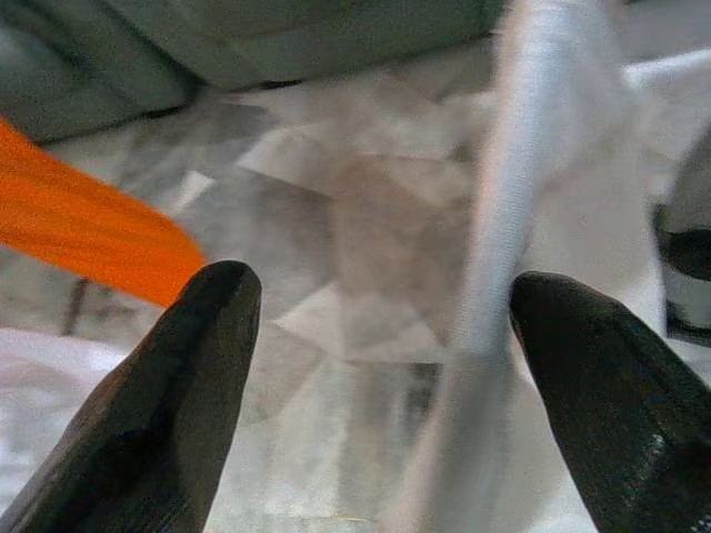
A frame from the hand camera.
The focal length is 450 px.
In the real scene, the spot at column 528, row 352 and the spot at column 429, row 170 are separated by 0.88 metres, point to point.
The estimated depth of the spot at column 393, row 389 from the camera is 0.84 metres.
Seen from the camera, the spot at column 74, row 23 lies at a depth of 1.00 metres.
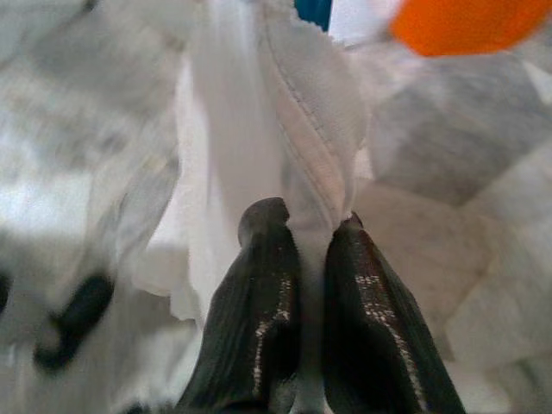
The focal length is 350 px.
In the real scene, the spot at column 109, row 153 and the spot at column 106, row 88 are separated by 0.19 metres, point to point.
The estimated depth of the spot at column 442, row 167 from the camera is 0.82 metres.
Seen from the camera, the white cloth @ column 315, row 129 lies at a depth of 0.07 metres.
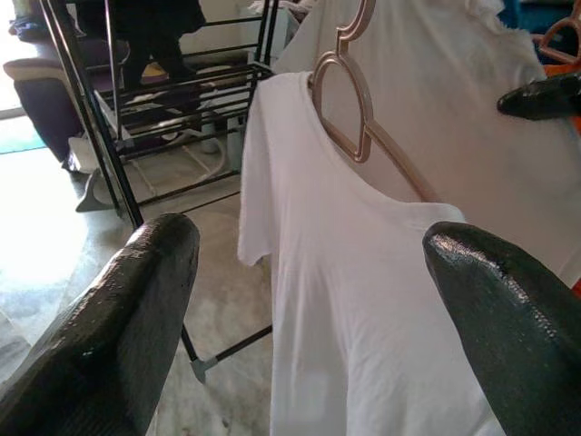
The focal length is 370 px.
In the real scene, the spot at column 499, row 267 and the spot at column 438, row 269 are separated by 0.02 metres, point to point.
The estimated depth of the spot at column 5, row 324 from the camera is 1.01 metres.
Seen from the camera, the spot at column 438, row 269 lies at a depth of 0.10 metres.
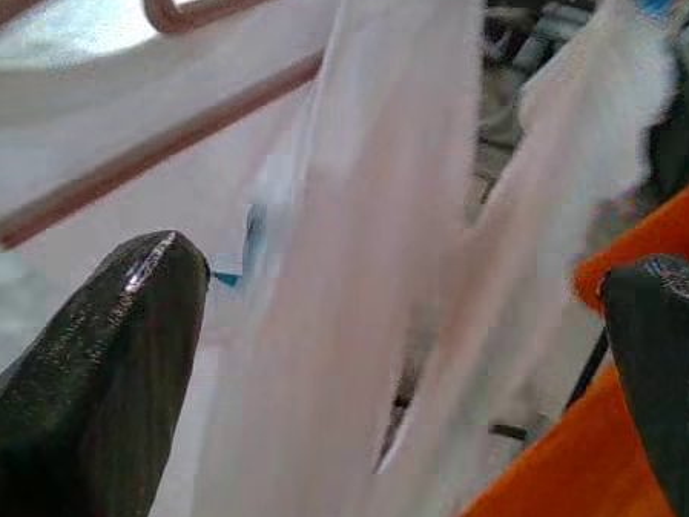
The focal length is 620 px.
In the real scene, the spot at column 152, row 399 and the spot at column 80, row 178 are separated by 0.16 metres, point to point.
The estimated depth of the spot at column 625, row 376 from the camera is 0.10 metres.
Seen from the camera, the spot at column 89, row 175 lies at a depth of 0.21 metres.
